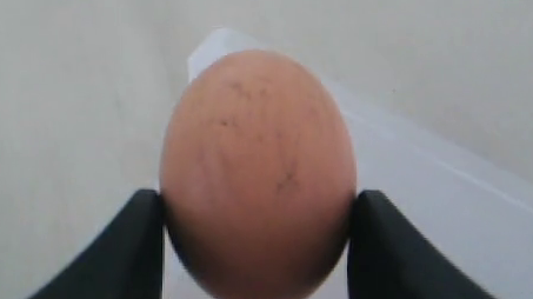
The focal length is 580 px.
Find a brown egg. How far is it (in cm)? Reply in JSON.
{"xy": [258, 166], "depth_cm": 9.9}
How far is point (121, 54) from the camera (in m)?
0.27
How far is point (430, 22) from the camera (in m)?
0.31
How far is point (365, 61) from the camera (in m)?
0.28
